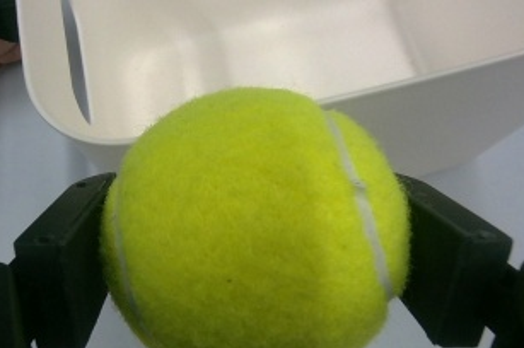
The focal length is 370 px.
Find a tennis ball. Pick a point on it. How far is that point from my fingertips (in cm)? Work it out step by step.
Where the fingertips would meet: at (247, 226), depth ≈ 11.2 cm
Tennis ball: at (255, 231), depth ≈ 7.2 cm
Forward = object depth − fingertip depth = 7.2 − 11.2 = -4.0 cm
Right of the fingertips ≈ -0.2 cm
Down from the fingertips ≈ -0.1 cm
Straight-line distance = √(forward² + right² + down²) = √((-4.0)² + (-0.2)² + (-0.1)²) = 4.0 cm
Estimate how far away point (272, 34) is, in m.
0.302
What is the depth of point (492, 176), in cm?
25.5
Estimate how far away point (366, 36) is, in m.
0.297
